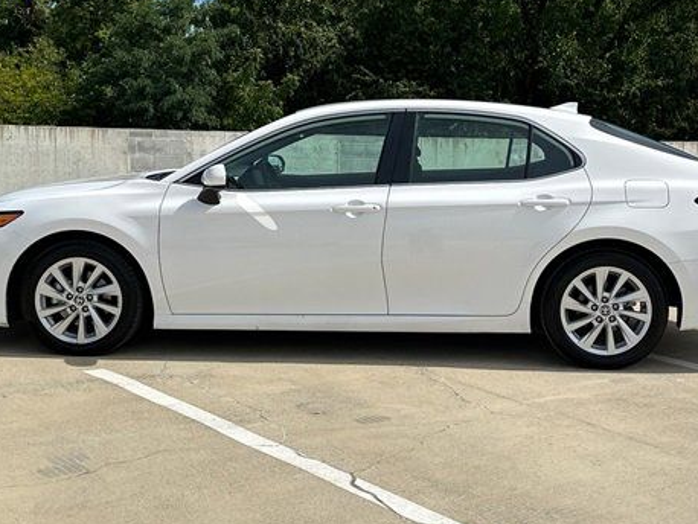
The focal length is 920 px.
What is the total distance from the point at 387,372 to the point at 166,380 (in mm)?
1296

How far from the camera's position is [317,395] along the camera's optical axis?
5.05 meters

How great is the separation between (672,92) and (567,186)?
30157mm

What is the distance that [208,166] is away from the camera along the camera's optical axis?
570 cm

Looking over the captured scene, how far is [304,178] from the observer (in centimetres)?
571

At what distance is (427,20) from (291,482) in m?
29.5

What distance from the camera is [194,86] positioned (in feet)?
67.9

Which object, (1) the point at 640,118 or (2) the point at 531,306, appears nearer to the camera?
(2) the point at 531,306

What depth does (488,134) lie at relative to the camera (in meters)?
5.73

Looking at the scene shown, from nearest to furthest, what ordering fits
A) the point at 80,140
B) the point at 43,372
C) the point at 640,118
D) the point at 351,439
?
the point at 351,439 < the point at 43,372 < the point at 80,140 < the point at 640,118

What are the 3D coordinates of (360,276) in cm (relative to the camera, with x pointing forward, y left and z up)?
(555, -7, -9)

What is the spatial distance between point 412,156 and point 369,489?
2498 mm

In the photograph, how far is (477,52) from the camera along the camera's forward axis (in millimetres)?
31352

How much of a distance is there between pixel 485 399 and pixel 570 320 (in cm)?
90

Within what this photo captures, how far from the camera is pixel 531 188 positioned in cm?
556

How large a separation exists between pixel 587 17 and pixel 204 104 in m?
16.9

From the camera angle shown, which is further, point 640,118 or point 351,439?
point 640,118

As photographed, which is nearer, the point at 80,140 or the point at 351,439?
the point at 351,439

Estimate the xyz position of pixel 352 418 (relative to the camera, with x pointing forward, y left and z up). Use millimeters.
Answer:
(4678, -20, -788)

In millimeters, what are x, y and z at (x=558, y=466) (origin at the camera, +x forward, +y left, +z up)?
(4049, -917, -896)

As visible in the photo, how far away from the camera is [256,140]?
18.7ft

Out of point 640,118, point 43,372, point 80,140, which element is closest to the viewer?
point 43,372

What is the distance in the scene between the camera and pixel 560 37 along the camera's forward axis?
102 feet
